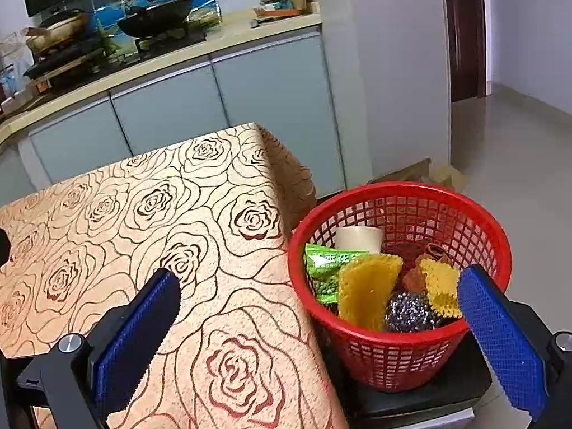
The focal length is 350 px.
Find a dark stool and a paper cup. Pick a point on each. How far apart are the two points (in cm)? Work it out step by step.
Dark stool: pixel (411, 401), depth ≈ 33.0 cm
Paper cup: pixel (357, 239), depth ≈ 34.0 cm
Offset across the image ≈ 21.2 cm
Depth offset = 34.0 − 33.0 = 1.0 cm
Distance = √(offset across the image² + depth offset²) = √(21.2² + 1.0²) = 21.2 cm
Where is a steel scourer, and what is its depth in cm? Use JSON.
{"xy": [408, 312], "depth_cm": 28.3}
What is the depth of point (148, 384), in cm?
20.7
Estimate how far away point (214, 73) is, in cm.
104.9
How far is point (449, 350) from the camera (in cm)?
28.3
